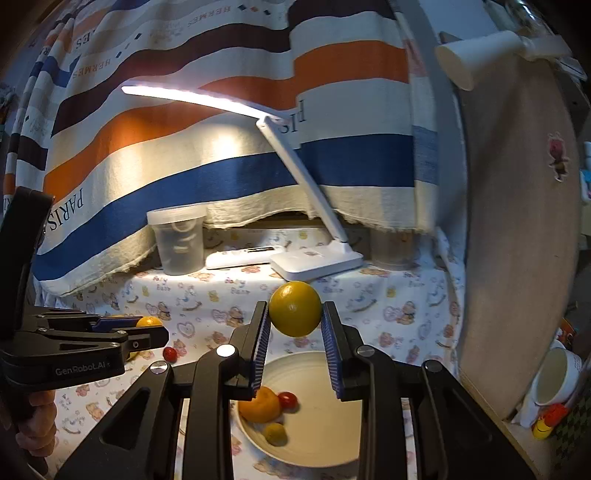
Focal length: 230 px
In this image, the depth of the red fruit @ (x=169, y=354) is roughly 0.303 m.
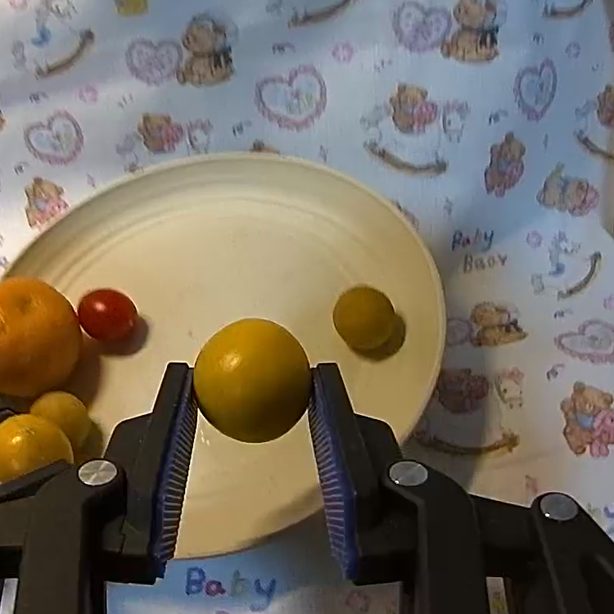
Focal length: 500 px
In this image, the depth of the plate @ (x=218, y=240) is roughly 0.246 m.
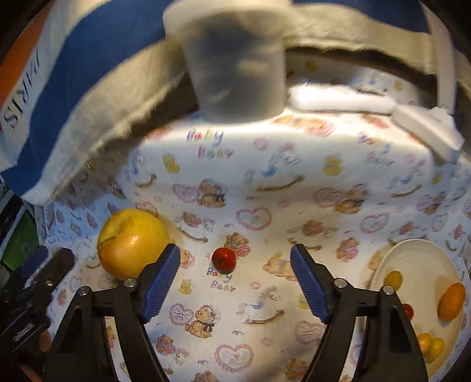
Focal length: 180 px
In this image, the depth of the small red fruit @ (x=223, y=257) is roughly 0.185 m.
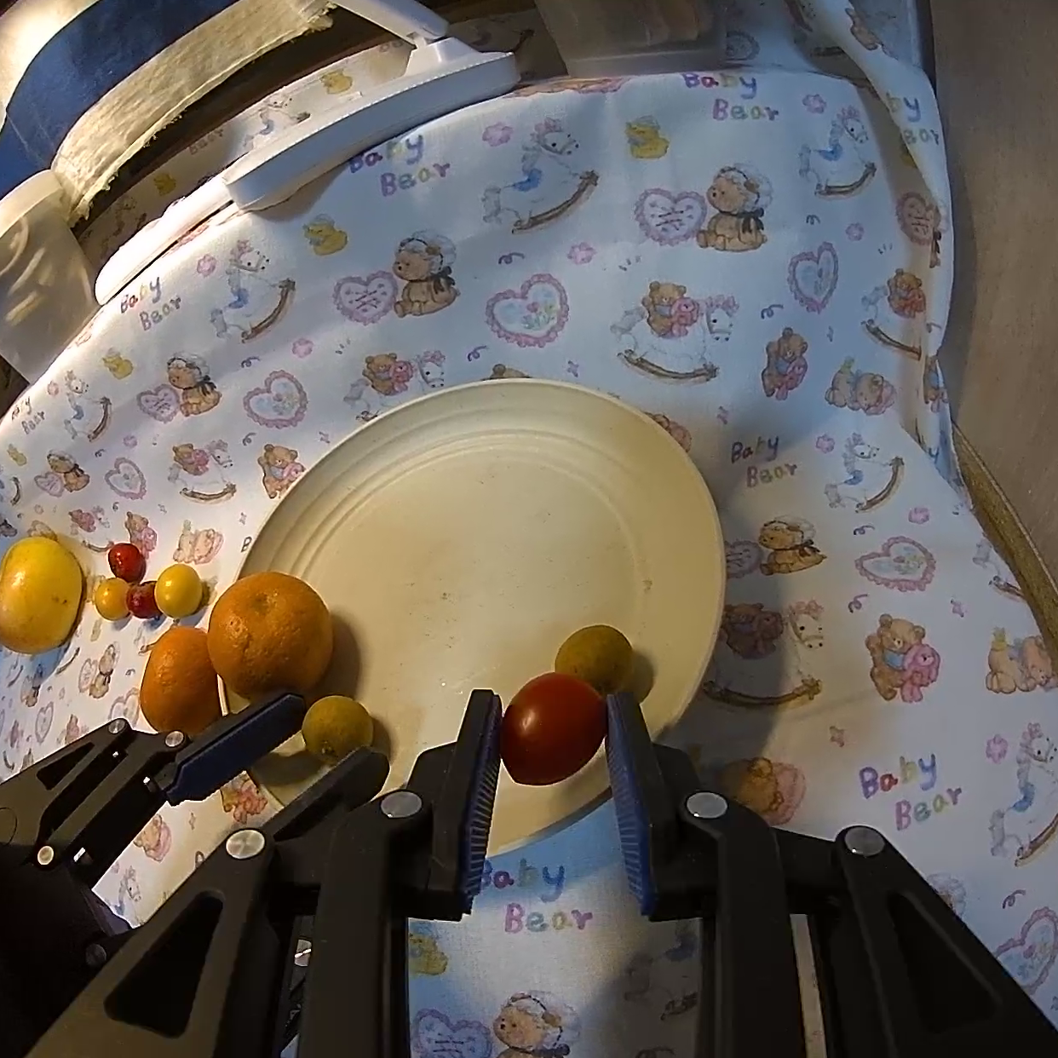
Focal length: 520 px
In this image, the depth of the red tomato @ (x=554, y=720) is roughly 0.114 m.
